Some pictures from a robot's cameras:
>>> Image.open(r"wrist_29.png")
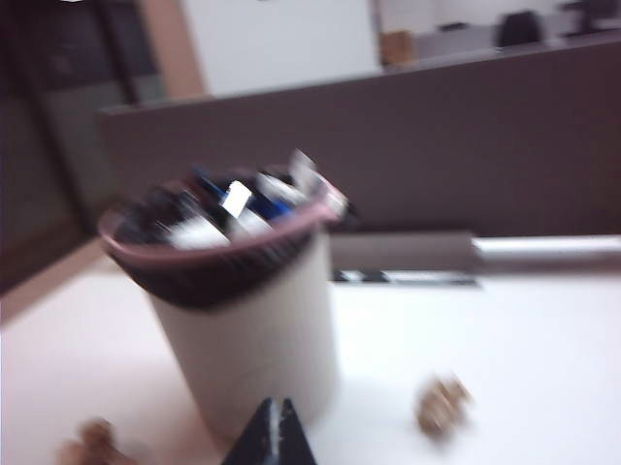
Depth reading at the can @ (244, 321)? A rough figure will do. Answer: 0.43 meters
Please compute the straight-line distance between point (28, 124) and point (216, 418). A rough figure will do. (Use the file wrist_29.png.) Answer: 3.44 meters
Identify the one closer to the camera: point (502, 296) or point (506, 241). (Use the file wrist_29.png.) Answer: point (502, 296)
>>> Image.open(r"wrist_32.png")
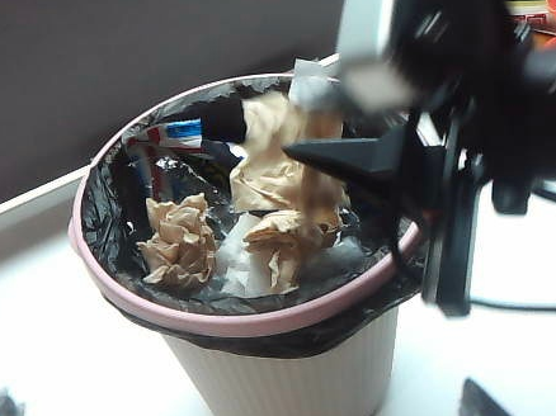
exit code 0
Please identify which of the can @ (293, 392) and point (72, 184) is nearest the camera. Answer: the can @ (293, 392)
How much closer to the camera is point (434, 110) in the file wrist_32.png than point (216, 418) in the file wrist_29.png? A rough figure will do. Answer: 0.27 meters
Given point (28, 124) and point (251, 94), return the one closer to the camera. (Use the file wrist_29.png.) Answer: point (251, 94)
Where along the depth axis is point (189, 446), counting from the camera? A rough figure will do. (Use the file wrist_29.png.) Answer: 0.53 meters
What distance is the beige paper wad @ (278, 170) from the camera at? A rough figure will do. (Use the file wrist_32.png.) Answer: 0.38 meters
